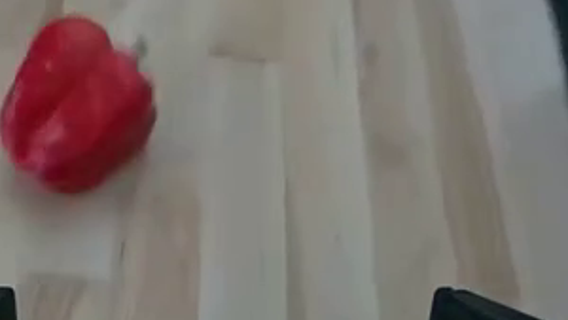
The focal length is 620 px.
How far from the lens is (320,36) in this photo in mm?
392

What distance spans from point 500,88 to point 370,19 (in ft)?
0.296

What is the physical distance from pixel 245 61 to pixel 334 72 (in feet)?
0.177

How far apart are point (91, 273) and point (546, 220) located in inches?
9.92

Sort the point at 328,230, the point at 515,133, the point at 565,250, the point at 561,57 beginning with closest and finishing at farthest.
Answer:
the point at 328,230 < the point at 565,250 < the point at 515,133 < the point at 561,57

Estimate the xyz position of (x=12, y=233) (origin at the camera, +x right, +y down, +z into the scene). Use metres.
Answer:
(-0.131, 0.035, 0.277)

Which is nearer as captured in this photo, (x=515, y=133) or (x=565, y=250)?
(x=565, y=250)

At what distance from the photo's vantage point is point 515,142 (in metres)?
0.392

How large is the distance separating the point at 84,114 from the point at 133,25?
11.1 centimetres

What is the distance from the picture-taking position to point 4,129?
0.268 metres

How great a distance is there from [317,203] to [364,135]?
5.5 centimetres

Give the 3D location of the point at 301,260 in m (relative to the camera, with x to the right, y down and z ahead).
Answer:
(0.008, 0.051, 0.315)

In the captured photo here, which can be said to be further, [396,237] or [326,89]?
[326,89]

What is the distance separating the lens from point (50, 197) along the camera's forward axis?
29.2 centimetres

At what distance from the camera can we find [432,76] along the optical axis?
15.76 inches

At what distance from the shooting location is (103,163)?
0.276 meters

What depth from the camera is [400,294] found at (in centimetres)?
32.1

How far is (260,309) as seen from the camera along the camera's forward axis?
0.969 feet

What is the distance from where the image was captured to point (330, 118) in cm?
36.3

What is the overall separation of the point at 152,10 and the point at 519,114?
9.09 inches

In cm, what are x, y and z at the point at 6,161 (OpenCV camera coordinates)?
(-14.1, 0.0, 29.4)

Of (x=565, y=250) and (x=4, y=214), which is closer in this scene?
(x=4, y=214)

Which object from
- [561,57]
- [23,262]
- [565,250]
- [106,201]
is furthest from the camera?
[561,57]
